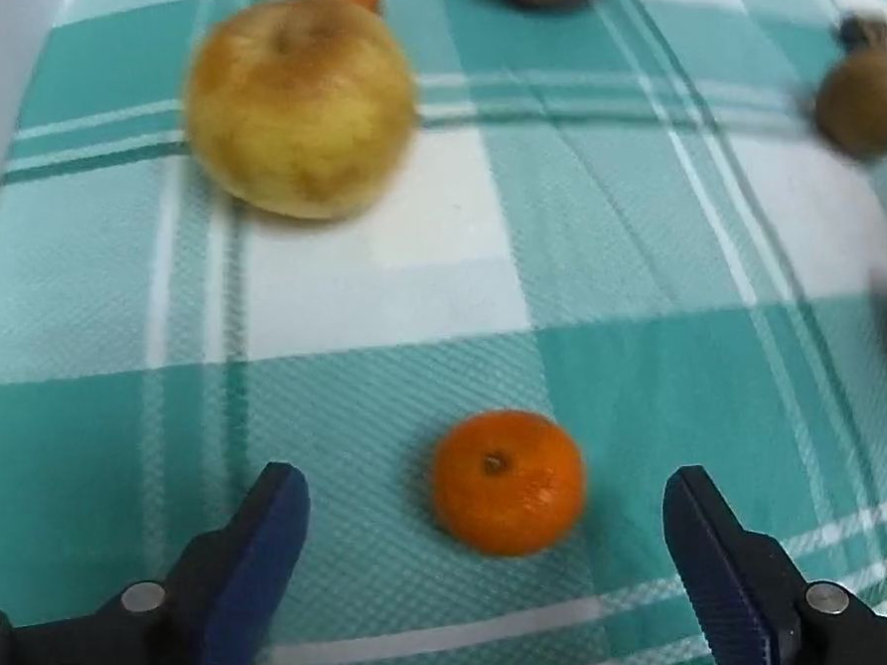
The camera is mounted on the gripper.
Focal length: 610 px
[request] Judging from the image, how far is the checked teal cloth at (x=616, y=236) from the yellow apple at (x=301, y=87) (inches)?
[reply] Roughly 4.0 inches
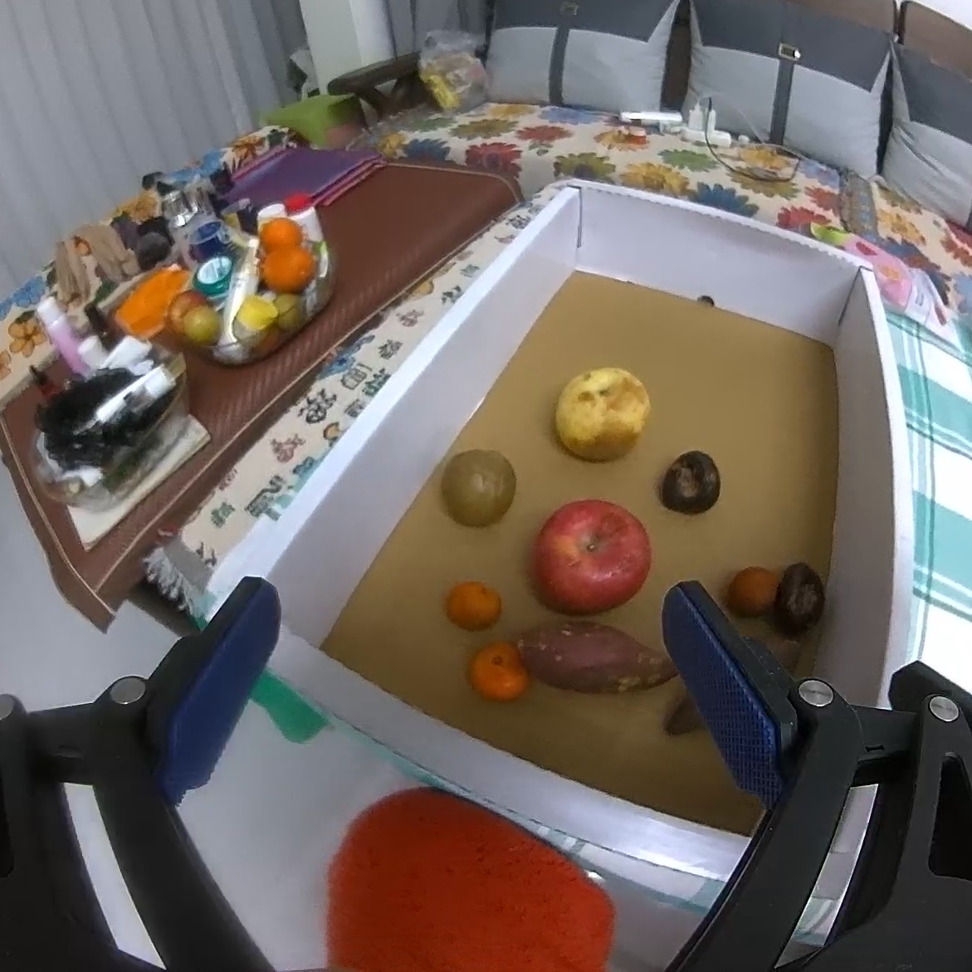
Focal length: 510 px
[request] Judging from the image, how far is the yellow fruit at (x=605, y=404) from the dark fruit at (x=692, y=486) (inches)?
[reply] Roughly 3.2 inches
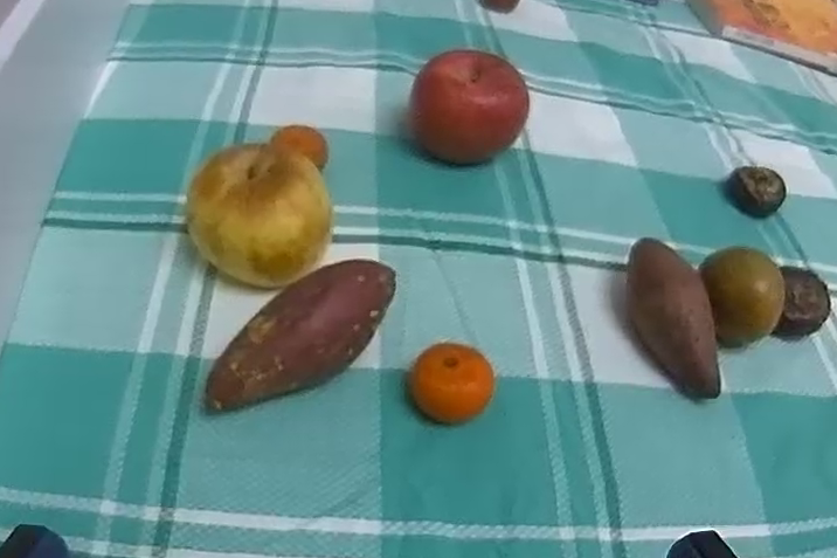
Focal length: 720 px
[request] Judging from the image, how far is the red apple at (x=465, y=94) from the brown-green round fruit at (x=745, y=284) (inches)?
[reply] Roughly 7.0 inches
